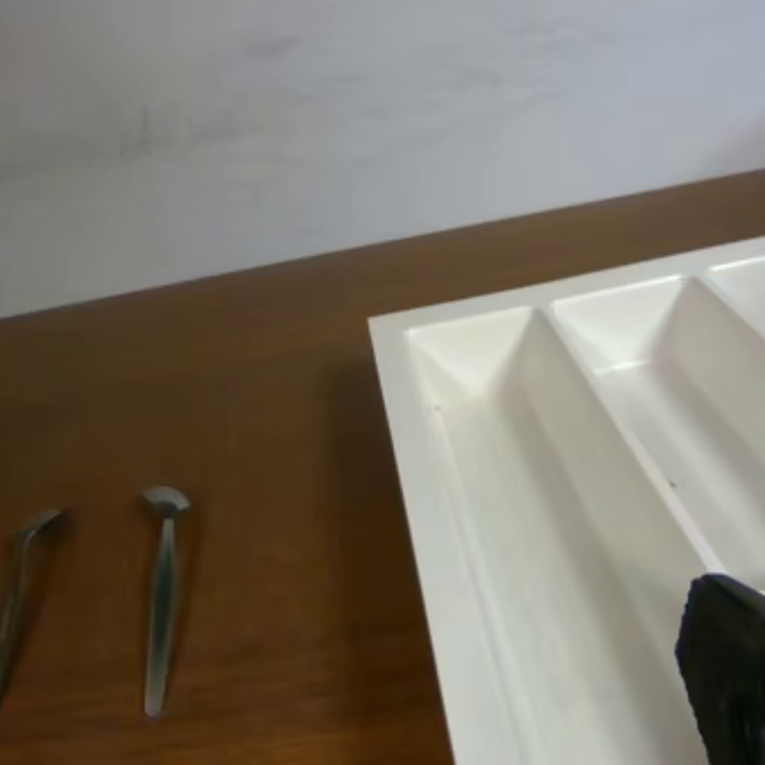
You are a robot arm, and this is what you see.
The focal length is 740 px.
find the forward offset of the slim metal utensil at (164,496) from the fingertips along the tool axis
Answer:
249 mm
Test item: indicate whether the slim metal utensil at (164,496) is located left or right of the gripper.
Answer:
left
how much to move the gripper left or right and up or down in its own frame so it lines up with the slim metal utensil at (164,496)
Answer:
left by 94 mm, down by 166 mm
